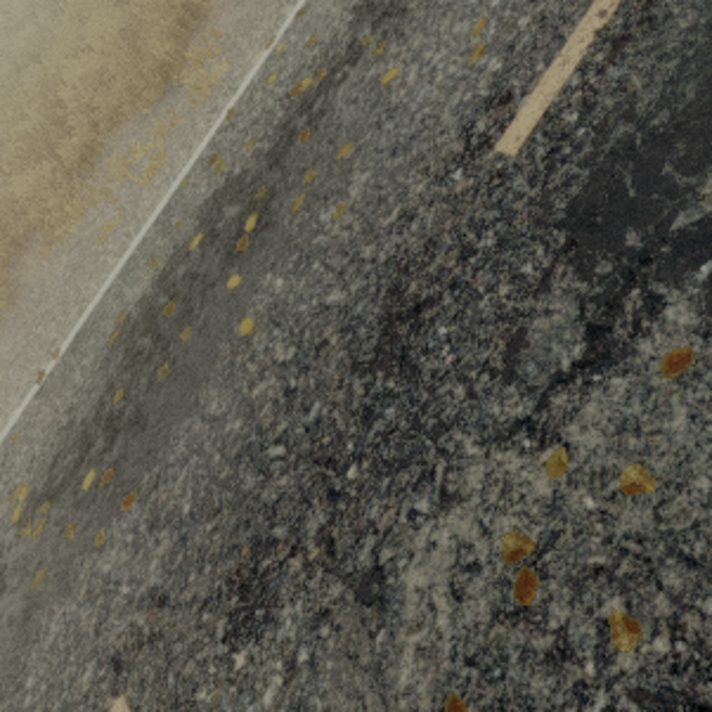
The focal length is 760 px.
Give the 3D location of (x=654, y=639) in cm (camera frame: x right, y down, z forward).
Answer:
(101, 96, 243)

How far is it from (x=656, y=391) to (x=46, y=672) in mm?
3953

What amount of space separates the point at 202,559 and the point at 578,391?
228 centimetres

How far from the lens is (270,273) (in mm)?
4988

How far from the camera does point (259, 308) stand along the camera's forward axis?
4.90 metres

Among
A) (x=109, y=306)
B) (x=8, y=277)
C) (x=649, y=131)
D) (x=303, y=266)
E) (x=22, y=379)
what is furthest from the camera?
(x=8, y=277)

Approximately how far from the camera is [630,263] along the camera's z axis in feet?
10.2

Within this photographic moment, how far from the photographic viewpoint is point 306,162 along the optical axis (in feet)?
17.5

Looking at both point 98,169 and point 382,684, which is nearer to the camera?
point 382,684

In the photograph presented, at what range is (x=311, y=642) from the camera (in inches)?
134

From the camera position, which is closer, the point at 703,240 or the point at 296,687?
the point at 703,240

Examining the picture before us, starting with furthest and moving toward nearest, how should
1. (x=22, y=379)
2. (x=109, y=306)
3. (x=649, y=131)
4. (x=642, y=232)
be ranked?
(x=22, y=379) > (x=109, y=306) > (x=649, y=131) > (x=642, y=232)

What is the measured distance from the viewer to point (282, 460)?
4074 mm

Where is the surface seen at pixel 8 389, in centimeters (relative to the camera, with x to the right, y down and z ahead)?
(-331, 33, 781)

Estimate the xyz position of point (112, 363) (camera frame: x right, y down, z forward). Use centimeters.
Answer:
(-181, 6, 604)

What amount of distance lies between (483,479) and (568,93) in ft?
6.71

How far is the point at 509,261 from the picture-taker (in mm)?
3575

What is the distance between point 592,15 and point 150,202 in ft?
15.7

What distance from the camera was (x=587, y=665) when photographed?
2539 millimetres

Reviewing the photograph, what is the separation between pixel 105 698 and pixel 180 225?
11.7ft

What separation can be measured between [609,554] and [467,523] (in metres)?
0.65

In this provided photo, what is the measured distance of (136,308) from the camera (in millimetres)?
6205
